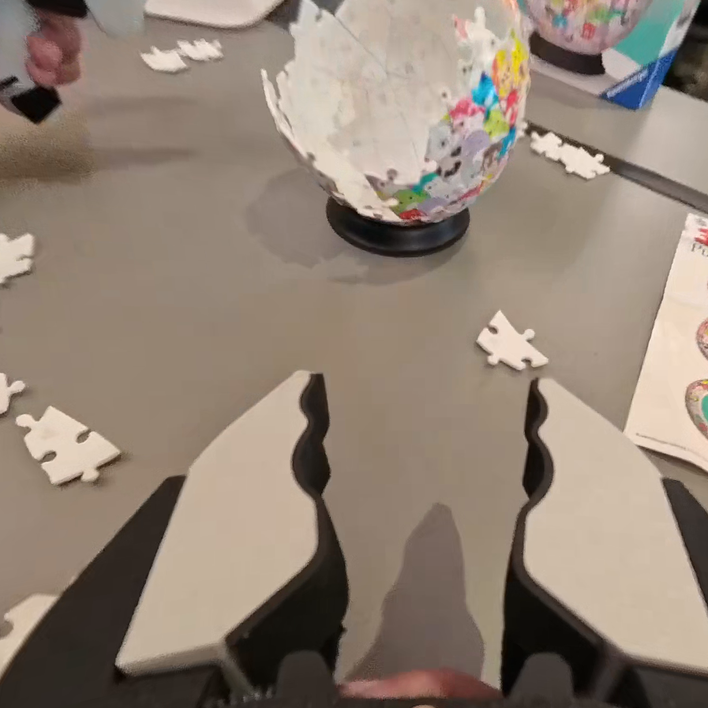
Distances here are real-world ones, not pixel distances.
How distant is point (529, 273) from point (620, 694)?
9.86 inches

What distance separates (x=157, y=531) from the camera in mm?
80

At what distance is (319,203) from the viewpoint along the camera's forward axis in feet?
1.061

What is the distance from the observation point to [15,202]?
1.074 ft

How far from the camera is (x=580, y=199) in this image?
32.1 cm

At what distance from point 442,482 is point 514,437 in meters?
0.041

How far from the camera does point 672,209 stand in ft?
1.022

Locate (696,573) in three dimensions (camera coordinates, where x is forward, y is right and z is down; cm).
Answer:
(6.0, 5.2, 3.3)

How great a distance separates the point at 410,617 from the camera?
0.155m

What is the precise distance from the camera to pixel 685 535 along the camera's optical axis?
6.6 cm

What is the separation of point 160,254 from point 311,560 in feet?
0.841

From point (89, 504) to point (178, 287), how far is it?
123 mm

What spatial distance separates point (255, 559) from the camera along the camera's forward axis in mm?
72

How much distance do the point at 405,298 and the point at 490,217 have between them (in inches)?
3.81

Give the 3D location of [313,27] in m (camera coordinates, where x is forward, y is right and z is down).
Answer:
(0.279, -0.016, -0.169)

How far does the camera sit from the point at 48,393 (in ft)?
0.757

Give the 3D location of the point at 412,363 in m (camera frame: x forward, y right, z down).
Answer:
(0.232, 0.032, 0.006)
